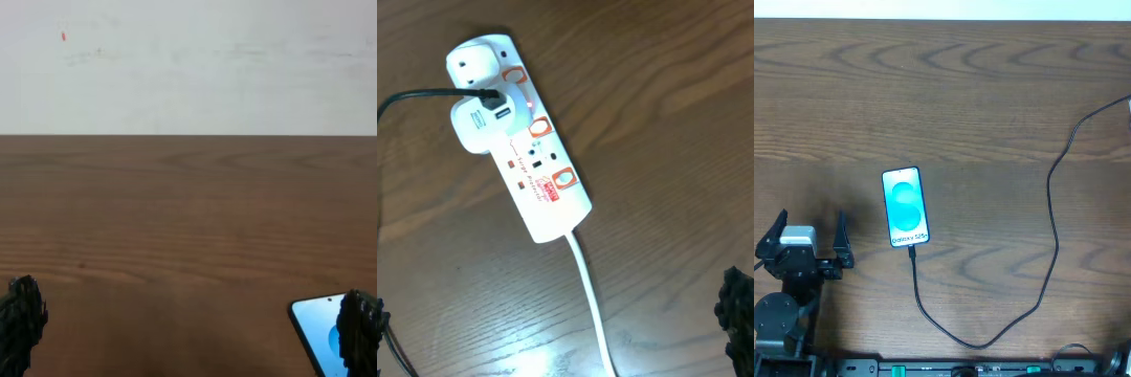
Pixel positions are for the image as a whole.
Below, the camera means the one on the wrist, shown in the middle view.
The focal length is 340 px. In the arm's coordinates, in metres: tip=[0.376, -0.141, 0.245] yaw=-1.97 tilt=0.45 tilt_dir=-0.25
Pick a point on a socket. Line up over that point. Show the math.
Socket: pixel (540, 179)
Going straight down, the gripper lands at: (554, 227)
Gap right in the image ≈ -0.014 m
Gap up in the image ≈ 0.045 m
Image right, in the arm's axes = (cos(yaw), sin(yaw)) = (cos(-1.97), sin(-1.97)) = (-0.389, -0.921)
Image up, in the arm's axes = (-sin(yaw), cos(yaw)) = (0.921, -0.389)
Move = gap right × image right + gap up × image up = -0.014 × (-0.389, -0.921) + 0.045 × (0.921, -0.389) = (0.047, -0.005) m
Goal = tip + move = (0.376, -0.141) + (0.047, -0.005) = (0.423, -0.146) m
Distance to move = √(0.047² + (-0.005)²) = 0.047 m
Lined up before the move (within 0.02 m)? 0.047 ≥ 0.02, so no
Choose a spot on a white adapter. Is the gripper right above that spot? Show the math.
White adapter: pixel (479, 124)
Going straight down, the gripper lands at: (554, 227)
Gap right in the image ≈ -0.064 m
Gap up in the image ≈ 0.091 m
Image right, in the arm's axes = (cos(yaw), sin(yaw)) = (cos(-1.97), sin(-1.97)) = (-0.389, -0.921)
Image up, in the arm's axes = (-sin(yaw), cos(yaw)) = (0.921, -0.389)
Move = gap right × image right + gap up × image up = -0.064 × (-0.389, -0.921) + 0.091 × (0.921, -0.389) = (0.109, 0.024) m
Goal = tip + move = (0.376, -0.141) + (0.109, 0.024) = (0.485, -0.117) m
Distance to move = √(0.109² + 0.024²) = 0.112 m
Lined up (within 0.02 m)? 0.112 ≥ 0.02, so no
